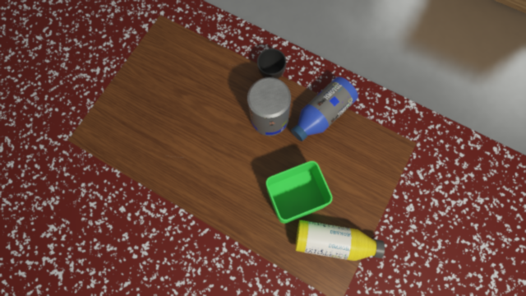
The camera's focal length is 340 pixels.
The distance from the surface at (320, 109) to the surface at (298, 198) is 169 mm.
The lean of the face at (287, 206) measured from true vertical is 90°.
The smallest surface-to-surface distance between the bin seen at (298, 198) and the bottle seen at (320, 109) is 49 mm.
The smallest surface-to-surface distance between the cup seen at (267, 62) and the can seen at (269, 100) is 36 mm.
